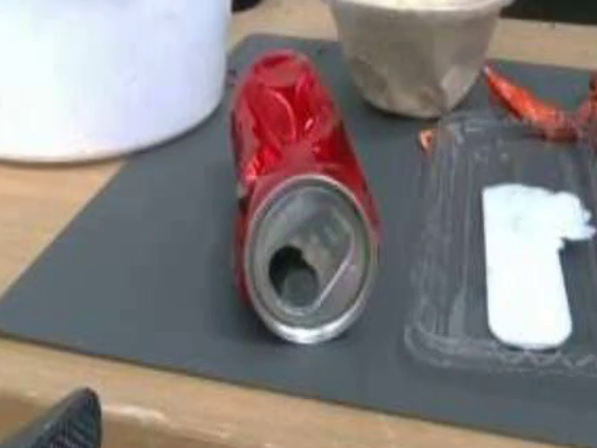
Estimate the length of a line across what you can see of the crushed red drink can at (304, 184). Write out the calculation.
Real size ~ 13.1 cm
Opposite edges: (301, 54), (309, 343)
Apparent size = sqrt((309 - 301)**2 + (343 - 54)**2) = 289 px
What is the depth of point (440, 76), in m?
0.436
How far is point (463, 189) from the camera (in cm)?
37.5
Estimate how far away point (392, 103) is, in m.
0.456
